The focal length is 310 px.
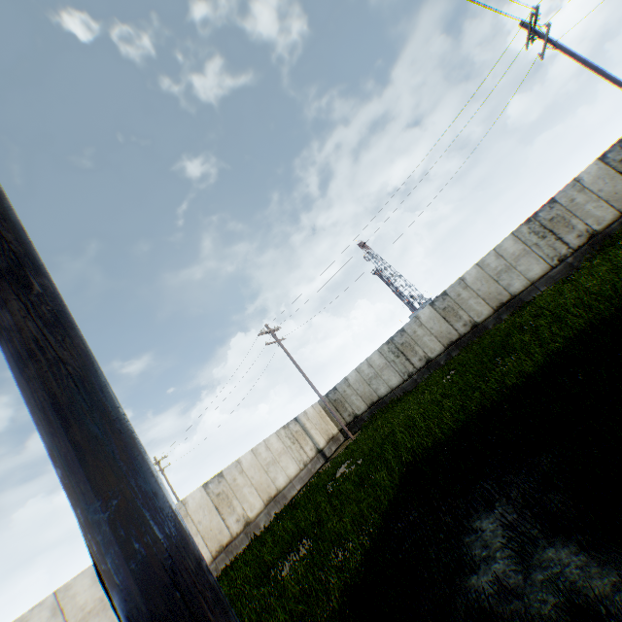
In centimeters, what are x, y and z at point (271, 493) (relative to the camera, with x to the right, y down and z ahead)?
(-224, 1037, 1770)

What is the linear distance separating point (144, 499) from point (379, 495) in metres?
8.63

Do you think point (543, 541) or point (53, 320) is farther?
point (543, 541)

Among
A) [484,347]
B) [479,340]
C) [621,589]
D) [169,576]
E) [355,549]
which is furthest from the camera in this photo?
[479,340]

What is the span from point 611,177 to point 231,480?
25043 millimetres

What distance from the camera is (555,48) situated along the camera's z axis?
12.9 meters

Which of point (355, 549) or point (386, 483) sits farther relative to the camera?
point (386, 483)

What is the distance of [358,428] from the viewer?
24125mm

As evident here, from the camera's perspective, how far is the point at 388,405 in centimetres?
2173

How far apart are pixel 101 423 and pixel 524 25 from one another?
2020cm

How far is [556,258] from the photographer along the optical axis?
17.0 meters

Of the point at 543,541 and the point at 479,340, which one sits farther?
the point at 479,340

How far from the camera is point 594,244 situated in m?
16.2

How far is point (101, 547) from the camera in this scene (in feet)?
2.61

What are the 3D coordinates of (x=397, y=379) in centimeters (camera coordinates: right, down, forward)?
(614, 490, 2222)

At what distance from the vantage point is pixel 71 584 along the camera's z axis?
10719 millimetres

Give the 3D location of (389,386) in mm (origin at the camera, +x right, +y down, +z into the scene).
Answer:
(5676, 5464, 22562)

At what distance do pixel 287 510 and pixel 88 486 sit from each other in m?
16.9

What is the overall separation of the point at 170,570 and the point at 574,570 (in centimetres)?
415

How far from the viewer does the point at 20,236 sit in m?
1.20

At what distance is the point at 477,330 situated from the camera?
19281mm

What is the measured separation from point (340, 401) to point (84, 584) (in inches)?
685

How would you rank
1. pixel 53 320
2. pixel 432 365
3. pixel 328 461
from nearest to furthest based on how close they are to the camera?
pixel 53 320 < pixel 432 365 < pixel 328 461
